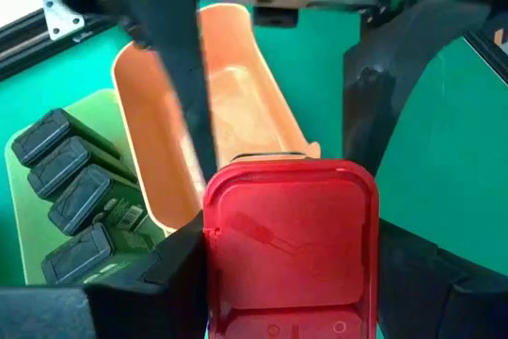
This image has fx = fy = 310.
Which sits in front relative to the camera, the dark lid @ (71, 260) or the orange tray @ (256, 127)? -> the dark lid
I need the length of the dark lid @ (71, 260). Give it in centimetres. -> 5.7 cm
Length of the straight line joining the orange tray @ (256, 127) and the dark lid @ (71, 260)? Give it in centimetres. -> 20.9 cm
